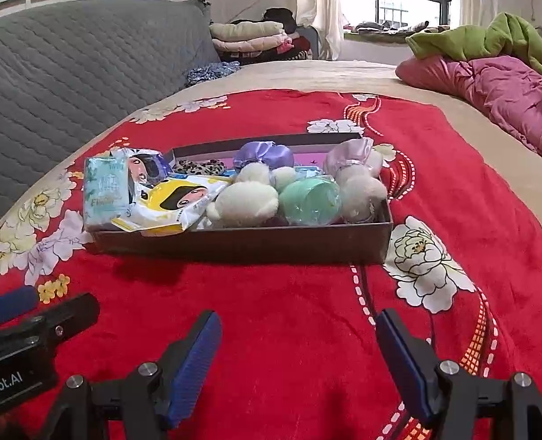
Camera-to-point x=83, y=242 range? Use m. Just the number. Answer: 0.285
Camera-to-point x=404, y=378 range? Use m. Just the number. Answer: 0.072
Camera-to-point x=158, y=314 range? Use m. Just the number. Answer: 0.198
Camera-to-point x=388, y=45 range? Use m. Just the number. Answer: 2.183
Camera-to-point x=303, y=86 range? Use m. Just the number. Answer: 0.832
Camera-to-point x=320, y=230 range? Use m. Just the number. Answer: 0.201
